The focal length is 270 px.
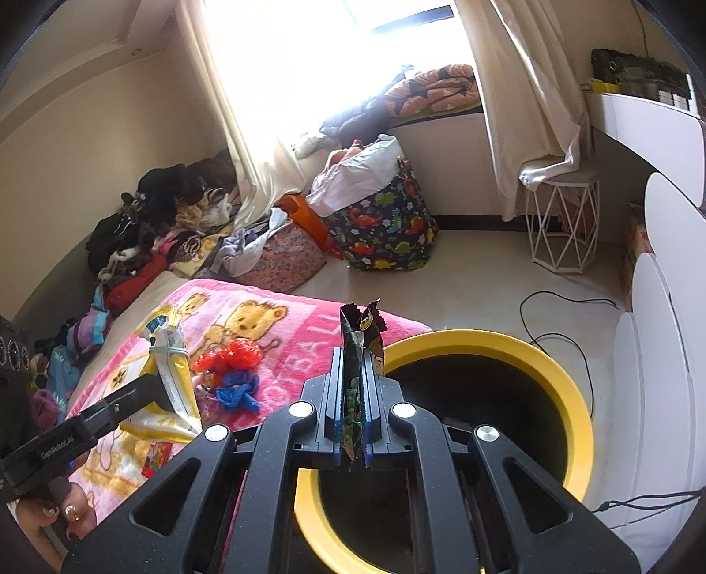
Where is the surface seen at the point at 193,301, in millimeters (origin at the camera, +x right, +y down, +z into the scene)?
(-488, 37, 736)

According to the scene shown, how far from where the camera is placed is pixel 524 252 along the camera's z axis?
1084mm

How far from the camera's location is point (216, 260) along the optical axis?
1565mm

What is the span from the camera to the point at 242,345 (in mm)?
357

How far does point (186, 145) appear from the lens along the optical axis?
6.625 feet

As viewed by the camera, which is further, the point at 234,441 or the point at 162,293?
the point at 162,293

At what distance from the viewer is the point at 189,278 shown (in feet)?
4.973

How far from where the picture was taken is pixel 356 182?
41.88 inches

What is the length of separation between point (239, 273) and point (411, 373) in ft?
4.426

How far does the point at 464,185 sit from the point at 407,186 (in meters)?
0.349

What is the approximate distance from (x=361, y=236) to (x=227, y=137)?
4.169 ft

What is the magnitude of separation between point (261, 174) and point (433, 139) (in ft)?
3.658

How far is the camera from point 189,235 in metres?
1.576

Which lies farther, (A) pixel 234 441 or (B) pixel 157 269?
(B) pixel 157 269

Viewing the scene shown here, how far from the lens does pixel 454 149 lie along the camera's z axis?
113.1 cm

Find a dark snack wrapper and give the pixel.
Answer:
(360,336)

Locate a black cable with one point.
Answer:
[566,335]

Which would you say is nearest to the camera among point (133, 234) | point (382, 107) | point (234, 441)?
point (234, 441)

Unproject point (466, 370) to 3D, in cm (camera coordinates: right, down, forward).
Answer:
(12.8, 9.0, 27.4)
